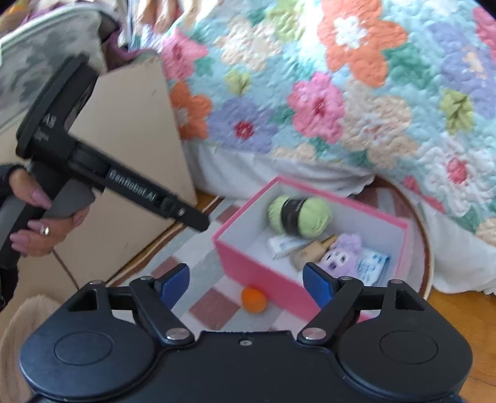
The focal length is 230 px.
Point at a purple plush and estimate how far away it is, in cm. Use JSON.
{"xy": [340, 262], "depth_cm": 37.1}
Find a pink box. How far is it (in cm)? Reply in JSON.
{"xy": [240, 241], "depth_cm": 44.0}
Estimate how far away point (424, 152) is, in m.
0.272
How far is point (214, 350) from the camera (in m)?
0.052
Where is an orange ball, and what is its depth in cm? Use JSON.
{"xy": [254, 301], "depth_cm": 35.6}
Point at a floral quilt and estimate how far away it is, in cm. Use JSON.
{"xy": [388, 87], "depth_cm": 25.7}
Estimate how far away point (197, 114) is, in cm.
50.1
